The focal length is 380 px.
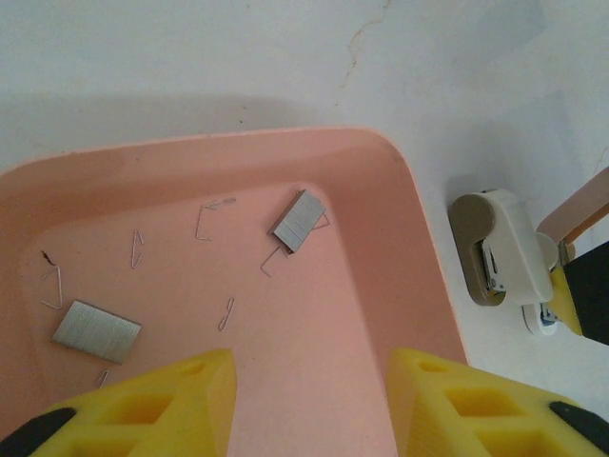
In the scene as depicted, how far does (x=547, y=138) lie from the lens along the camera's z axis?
0.304m

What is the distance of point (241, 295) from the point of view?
13.9cm

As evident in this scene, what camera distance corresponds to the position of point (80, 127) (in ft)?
0.397

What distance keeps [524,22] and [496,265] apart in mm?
244

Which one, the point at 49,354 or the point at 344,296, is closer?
the point at 49,354

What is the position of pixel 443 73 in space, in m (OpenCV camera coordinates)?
(0.089, -0.099, 0.239)

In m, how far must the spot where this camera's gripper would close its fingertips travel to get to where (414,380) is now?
0.030

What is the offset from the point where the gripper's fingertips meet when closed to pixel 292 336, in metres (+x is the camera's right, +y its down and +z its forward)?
(-0.006, 0.008, 0.054)

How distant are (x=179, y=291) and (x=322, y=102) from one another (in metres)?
0.109

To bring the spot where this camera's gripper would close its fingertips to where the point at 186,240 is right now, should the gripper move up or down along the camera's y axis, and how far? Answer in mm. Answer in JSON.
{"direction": "up", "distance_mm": 30}

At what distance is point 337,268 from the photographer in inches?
6.47

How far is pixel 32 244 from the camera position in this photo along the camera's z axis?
10.8 centimetres

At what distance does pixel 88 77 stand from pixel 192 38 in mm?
44

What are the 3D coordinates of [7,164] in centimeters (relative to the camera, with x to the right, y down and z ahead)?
(-8.8, -1.9, 10.9)

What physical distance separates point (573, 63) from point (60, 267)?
0.456m

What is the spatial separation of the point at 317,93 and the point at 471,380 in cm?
14.4

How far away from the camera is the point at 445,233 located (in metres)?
0.212

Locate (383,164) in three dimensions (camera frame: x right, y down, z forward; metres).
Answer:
(0.030, -0.024, 0.142)

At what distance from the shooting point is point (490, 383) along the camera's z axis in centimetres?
7.1

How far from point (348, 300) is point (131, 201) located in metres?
0.096

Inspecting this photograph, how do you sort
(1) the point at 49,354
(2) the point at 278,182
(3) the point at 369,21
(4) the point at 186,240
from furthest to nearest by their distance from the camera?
(3) the point at 369,21 > (2) the point at 278,182 > (4) the point at 186,240 > (1) the point at 49,354

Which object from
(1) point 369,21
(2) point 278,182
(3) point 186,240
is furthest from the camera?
(1) point 369,21

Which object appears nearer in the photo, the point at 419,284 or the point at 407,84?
the point at 419,284

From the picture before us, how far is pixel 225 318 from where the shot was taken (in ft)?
0.440

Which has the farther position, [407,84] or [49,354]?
[407,84]

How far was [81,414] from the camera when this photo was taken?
6.2cm

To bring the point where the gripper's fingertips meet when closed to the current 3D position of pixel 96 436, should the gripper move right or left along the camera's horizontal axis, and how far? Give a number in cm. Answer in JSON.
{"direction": "left", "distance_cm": 3.4}
